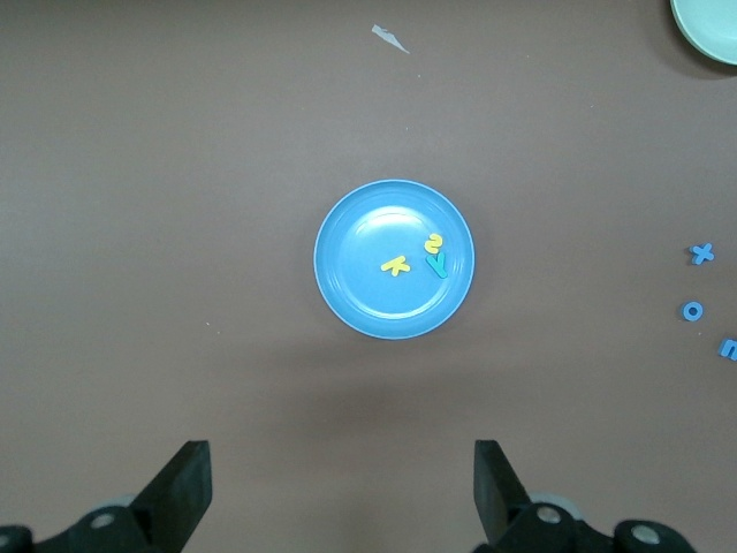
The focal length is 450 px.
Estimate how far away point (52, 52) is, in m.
0.555
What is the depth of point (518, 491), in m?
0.116
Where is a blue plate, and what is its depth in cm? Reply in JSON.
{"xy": [395, 242], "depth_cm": 56.3}
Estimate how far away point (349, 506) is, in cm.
60.6
